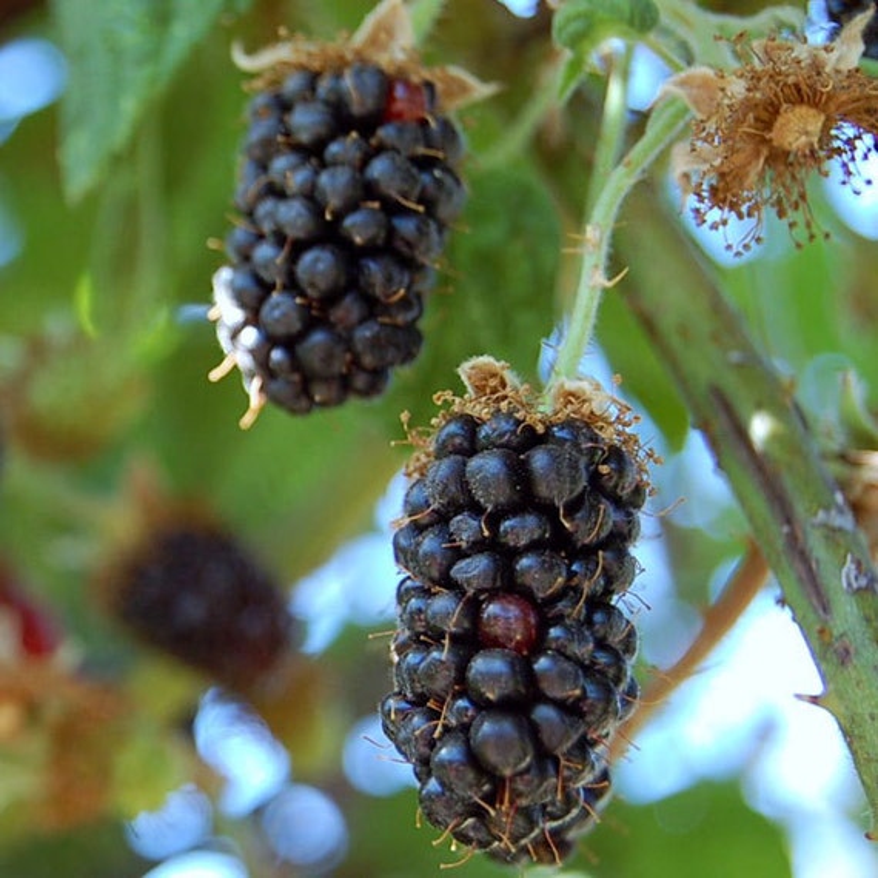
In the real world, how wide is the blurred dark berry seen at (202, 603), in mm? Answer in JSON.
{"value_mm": 15}

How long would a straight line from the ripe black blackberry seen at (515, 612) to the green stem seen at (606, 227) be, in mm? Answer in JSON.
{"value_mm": 31}

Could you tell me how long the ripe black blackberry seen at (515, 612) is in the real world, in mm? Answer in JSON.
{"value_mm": 30}

